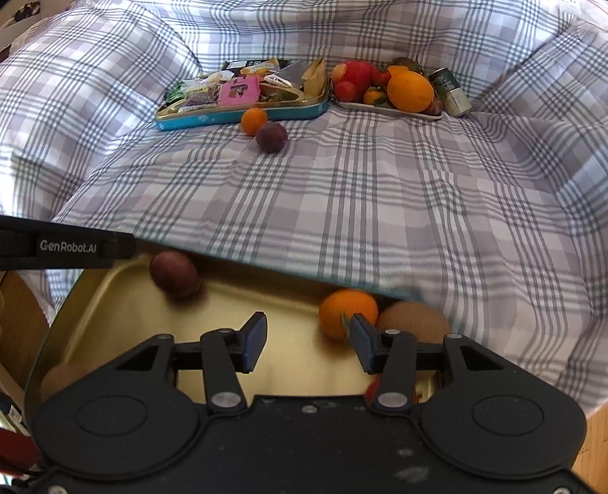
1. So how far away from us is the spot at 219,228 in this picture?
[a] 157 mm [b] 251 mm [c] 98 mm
b
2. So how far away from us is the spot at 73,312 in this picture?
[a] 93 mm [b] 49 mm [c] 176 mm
c
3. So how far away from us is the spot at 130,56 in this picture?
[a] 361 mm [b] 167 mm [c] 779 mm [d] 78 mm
a
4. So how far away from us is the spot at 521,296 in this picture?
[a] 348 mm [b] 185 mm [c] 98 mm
b
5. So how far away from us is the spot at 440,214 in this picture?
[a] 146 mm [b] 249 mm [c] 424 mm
b
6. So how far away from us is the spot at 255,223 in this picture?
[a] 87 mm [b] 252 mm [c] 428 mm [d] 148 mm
b
